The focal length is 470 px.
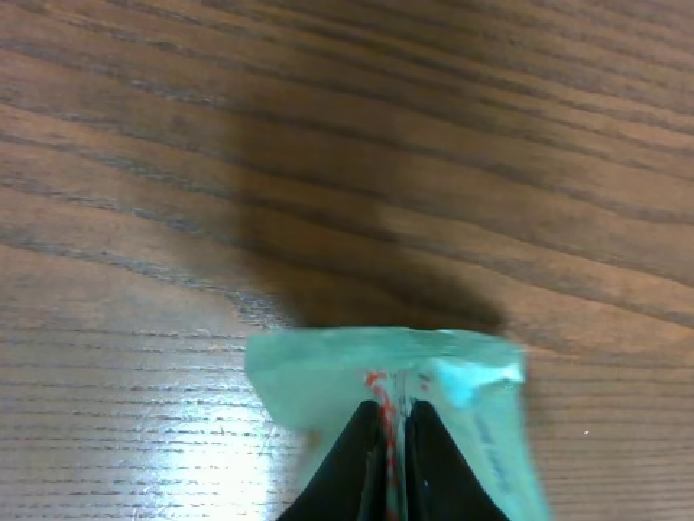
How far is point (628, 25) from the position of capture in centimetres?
14.4

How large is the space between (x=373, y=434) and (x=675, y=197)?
0.478 ft

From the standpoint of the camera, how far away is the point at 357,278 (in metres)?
0.144

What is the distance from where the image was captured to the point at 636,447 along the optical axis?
170 millimetres

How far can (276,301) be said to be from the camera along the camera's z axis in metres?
0.142

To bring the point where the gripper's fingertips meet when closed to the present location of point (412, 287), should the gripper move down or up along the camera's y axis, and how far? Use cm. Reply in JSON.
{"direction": "up", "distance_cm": 2.5}

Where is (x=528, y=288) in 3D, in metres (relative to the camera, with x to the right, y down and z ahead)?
(0.061, 0.009, 0.153)

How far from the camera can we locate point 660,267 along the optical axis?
15.9 cm

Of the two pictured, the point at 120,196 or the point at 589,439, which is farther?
the point at 589,439

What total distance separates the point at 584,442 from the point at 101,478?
16.1 centimetres

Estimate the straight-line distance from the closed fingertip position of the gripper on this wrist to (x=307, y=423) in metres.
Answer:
0.060

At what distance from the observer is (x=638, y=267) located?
15.8 centimetres

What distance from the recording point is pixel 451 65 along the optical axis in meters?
0.139

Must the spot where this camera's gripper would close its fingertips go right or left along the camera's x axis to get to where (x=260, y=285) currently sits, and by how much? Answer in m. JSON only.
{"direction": "left", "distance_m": 0.033}

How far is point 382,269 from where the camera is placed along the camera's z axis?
145 mm

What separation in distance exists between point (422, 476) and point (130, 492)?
0.384ft

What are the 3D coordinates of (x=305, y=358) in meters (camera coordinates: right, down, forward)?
(-0.012, 0.030, 0.145)

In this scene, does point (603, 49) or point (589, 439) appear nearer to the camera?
point (603, 49)

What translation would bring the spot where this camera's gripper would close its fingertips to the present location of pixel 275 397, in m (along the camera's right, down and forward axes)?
(-0.029, 0.008, 0.051)

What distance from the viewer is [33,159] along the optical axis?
12.8 cm

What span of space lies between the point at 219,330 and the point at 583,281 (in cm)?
12.1

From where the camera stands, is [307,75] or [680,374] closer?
[307,75]

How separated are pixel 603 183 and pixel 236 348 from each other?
0.428ft

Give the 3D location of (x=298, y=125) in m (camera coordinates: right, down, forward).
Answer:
(-0.013, -0.039, 0.135)

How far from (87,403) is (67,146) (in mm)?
71
